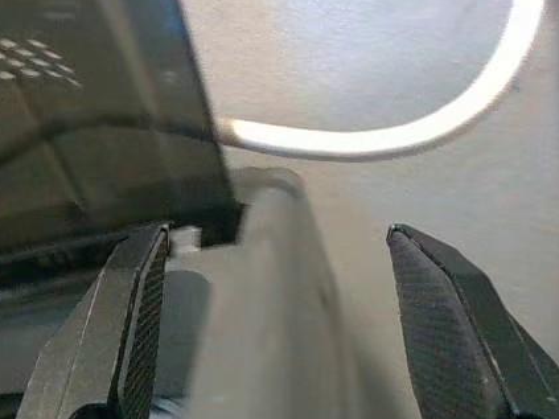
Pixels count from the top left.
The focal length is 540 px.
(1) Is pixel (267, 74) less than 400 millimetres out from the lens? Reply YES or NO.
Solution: NO
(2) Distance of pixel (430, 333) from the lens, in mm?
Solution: 94
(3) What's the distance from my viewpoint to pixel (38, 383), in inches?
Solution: 2.7
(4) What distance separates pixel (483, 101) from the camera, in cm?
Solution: 31.4
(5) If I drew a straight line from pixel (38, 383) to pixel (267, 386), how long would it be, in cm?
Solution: 13.3
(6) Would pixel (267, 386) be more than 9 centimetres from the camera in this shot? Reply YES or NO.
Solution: YES
